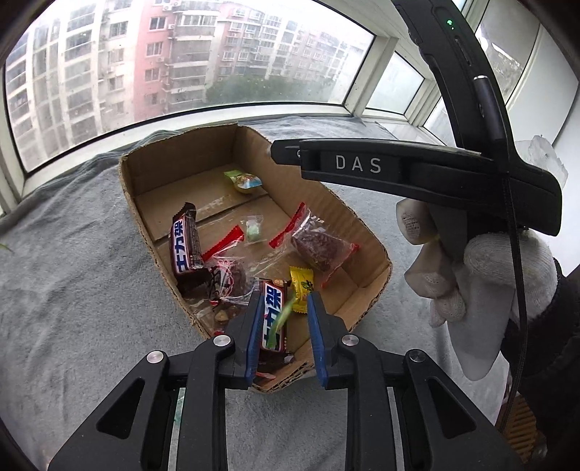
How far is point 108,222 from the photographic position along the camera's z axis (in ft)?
0.640

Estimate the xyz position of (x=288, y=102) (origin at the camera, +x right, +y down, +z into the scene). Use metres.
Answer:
(0.006, -0.347, 0.482)

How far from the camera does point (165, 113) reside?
1.004ft

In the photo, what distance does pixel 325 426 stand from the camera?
143 mm

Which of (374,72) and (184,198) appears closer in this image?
(184,198)

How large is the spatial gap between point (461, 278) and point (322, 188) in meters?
0.170

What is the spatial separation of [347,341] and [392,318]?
0.193 m

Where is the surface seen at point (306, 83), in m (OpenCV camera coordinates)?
(0.051, -0.398, 0.461)

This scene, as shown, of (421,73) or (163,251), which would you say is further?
(421,73)

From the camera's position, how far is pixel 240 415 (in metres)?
0.135

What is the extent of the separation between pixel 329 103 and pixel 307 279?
59.8cm

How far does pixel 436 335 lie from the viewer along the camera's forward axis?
22.8cm

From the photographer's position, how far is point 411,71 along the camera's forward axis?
68.5cm

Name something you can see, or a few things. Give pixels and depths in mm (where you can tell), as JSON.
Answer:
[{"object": "green jelly cup", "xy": [243, 179], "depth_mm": 249}, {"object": "yellow candy", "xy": [302, 288], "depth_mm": 200}, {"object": "grey towel", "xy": [73, 272]}, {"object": "open cardboard box", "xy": [366, 286]}, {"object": "blurred green wrapper", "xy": [283, 315], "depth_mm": 170}]

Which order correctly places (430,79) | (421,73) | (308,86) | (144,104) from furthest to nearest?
(430,79) → (421,73) → (308,86) → (144,104)

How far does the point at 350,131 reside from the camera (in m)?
0.538

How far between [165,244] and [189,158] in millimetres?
117

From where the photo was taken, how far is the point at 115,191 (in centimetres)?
22.2
